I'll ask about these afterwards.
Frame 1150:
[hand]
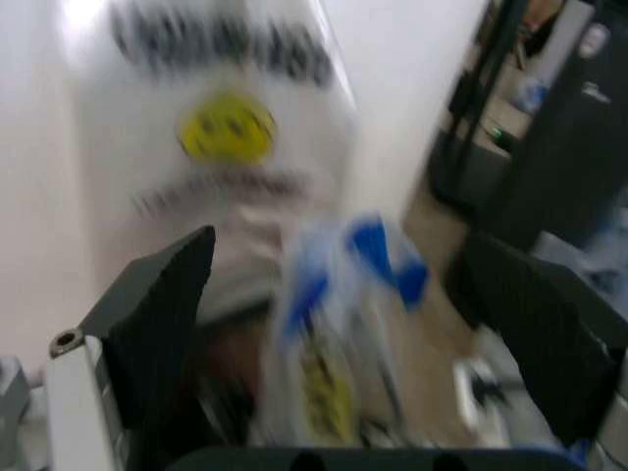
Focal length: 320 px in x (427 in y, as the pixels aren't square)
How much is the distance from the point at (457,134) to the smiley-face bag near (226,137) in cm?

116.8cm

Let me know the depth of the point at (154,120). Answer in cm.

33.3cm

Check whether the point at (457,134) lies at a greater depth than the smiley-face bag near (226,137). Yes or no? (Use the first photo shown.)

yes

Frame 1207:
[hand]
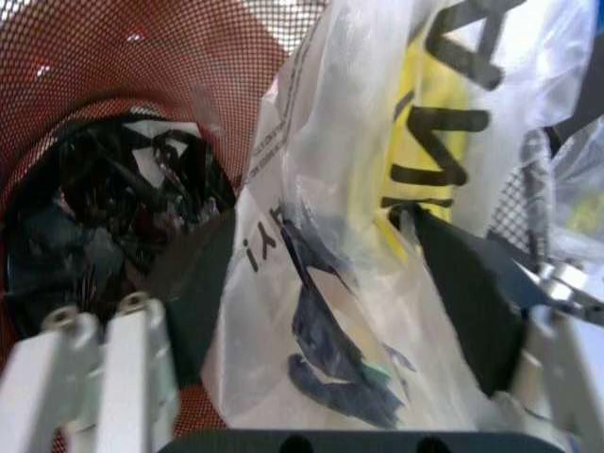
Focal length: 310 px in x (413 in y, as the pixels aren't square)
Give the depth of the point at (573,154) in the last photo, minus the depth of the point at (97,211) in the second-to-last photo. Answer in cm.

25.6cm

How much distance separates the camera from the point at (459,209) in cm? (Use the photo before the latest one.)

115.8cm

